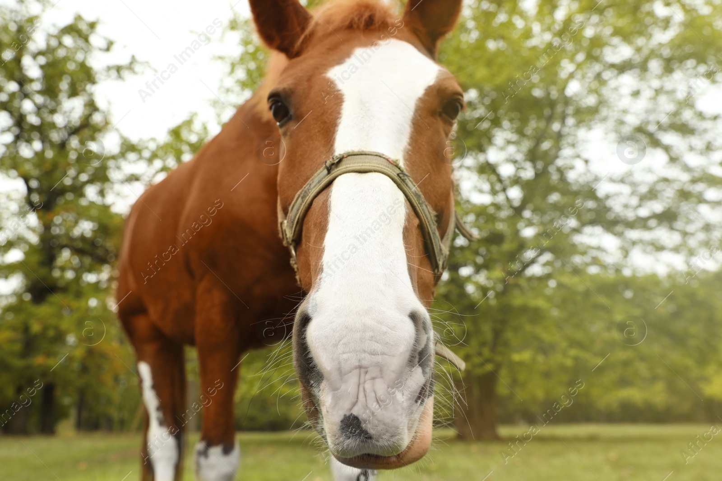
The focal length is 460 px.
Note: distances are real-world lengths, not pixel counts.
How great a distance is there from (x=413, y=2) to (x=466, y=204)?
752 cm

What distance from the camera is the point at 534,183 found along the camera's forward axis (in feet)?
35.7

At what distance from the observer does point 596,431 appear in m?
19.4

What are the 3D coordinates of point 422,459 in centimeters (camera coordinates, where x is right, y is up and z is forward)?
(22, -78, 164)

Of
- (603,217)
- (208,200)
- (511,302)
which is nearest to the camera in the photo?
(208,200)

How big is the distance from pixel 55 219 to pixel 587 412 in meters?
36.3

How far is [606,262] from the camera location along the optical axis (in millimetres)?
11031

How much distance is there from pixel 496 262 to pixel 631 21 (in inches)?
274

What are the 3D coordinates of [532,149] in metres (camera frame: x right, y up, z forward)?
(4.22, 2.25, 11.33)

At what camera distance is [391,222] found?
1.43m

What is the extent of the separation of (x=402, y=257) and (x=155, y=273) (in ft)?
8.40

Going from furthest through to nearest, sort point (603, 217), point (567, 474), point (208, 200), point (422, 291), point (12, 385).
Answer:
point (12, 385) → point (603, 217) → point (567, 474) → point (208, 200) → point (422, 291)

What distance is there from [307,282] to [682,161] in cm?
1308

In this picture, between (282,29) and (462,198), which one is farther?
(462,198)

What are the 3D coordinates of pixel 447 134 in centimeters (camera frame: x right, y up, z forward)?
(38, 47, 201)

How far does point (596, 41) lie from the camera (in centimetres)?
1076

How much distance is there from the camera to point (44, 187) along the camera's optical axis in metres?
14.4

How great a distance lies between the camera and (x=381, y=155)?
1.57m

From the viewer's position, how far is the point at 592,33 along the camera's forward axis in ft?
36.4

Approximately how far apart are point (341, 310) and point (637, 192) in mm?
12734

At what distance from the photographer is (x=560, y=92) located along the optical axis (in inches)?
442

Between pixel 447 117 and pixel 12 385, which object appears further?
pixel 12 385
